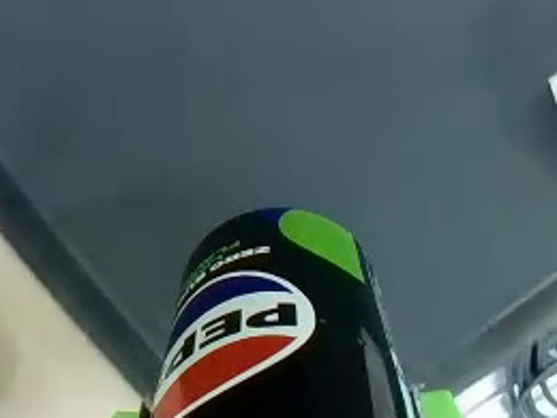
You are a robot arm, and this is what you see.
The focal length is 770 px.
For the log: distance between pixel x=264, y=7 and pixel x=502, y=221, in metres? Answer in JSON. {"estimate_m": 0.139}
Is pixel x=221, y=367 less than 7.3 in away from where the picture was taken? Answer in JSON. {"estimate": true}
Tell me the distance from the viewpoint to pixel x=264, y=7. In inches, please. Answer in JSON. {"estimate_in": 10.7}
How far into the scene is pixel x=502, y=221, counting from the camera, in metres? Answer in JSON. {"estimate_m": 0.327}
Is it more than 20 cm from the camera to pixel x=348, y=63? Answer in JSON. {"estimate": true}
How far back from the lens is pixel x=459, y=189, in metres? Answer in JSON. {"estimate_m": 0.316}
